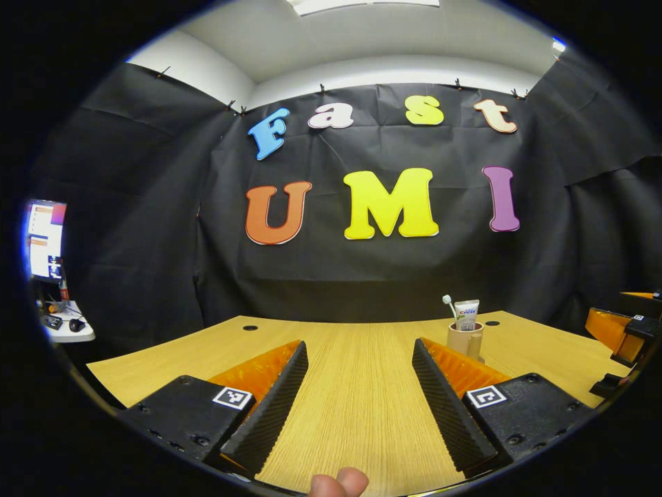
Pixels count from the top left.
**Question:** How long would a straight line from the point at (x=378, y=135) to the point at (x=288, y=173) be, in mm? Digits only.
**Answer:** 332

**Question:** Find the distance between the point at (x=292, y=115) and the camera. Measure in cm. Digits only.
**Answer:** 72.6

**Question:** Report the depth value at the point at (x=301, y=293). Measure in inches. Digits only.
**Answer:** 25.2

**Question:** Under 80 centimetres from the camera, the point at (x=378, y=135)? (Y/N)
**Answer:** Y.

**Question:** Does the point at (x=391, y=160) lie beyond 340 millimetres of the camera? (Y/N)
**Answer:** Y.

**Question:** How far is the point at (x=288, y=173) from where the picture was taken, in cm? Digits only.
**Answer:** 69.6

